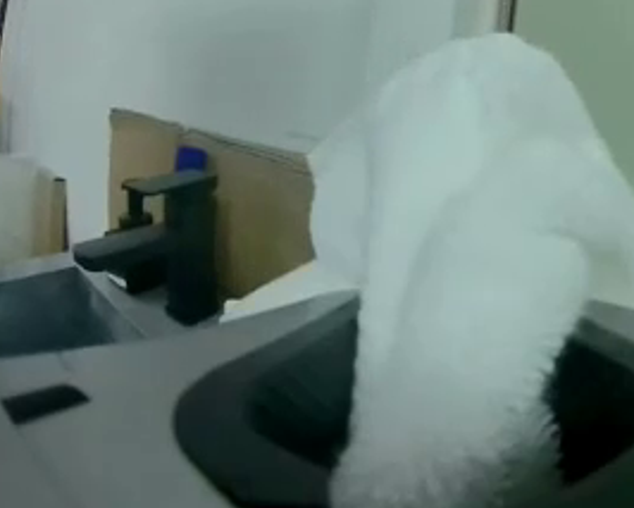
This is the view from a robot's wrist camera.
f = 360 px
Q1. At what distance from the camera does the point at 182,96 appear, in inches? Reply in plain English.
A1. The z-distance from the camera to the point at 182,96 is 22.3 inches.

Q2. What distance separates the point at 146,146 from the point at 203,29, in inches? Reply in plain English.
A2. The distance separating the point at 146,146 and the point at 203,29 is roughly 8.8 inches.

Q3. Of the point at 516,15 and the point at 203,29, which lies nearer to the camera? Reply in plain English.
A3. Comparing the point at 516,15 with the point at 203,29, the nearer to the camera is the point at 516,15.

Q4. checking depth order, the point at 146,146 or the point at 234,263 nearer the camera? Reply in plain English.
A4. Measured from the camera, the closer of the point at 146,146 and the point at 234,263 is the point at 234,263.

